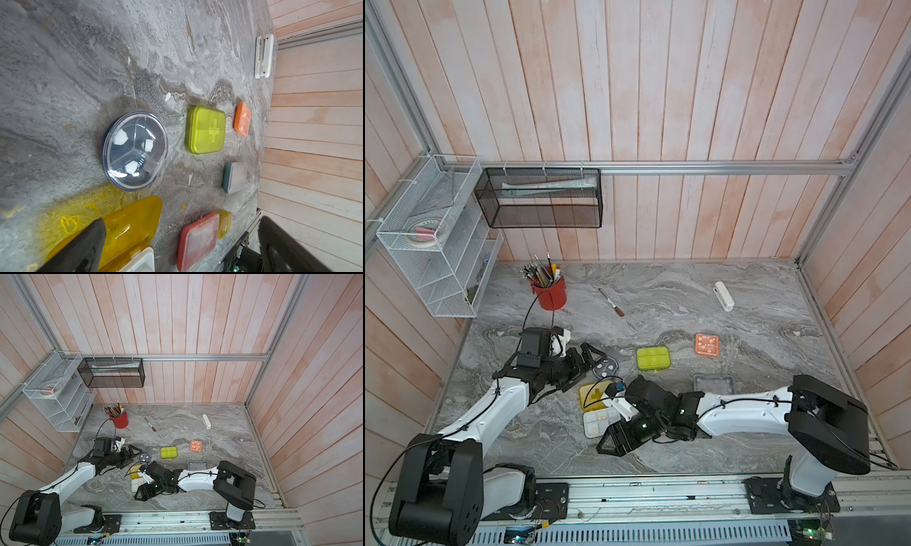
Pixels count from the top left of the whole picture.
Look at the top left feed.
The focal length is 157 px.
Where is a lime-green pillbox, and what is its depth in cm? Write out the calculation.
Position in the image: (205, 129)
Opposite edges: (204, 153), (207, 107)
Span in pixels = sqrt((207 - 204)^2 + (153 - 107)^2) = 46 px
Actual span ≈ 6.8 cm
Distance from the camera = focal length * actual span / span in pixels = 157 * 6.8 / 46 = 23.2 cm
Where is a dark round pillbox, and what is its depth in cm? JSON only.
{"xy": [135, 151], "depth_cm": 16.1}
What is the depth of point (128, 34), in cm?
15.3
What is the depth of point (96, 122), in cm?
13.9
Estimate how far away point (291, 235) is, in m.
0.68
